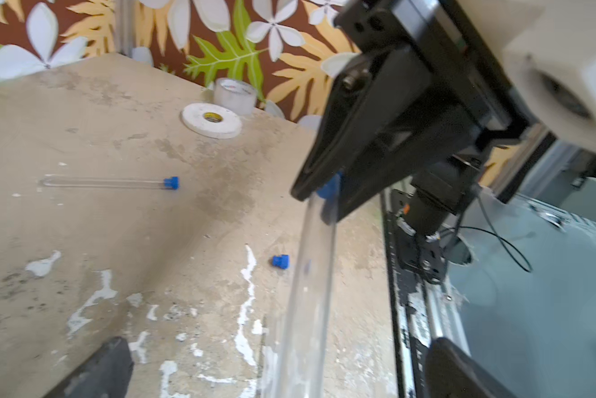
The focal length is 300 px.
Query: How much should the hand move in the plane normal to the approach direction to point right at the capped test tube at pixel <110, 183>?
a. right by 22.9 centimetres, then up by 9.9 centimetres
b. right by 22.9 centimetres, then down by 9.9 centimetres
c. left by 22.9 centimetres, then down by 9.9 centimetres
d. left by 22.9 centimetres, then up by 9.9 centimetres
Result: c
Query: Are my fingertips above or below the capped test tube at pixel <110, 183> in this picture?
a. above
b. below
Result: b
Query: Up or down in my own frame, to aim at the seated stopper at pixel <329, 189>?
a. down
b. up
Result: b
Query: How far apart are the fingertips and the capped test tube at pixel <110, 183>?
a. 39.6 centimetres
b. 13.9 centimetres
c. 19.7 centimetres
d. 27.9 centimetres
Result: a
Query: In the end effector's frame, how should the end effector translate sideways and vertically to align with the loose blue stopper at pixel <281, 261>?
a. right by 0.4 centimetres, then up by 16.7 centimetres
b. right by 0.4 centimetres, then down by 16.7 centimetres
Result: b
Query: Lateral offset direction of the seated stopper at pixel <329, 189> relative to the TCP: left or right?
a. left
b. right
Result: b
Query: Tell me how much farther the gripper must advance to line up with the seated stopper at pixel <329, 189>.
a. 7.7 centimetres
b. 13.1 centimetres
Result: a
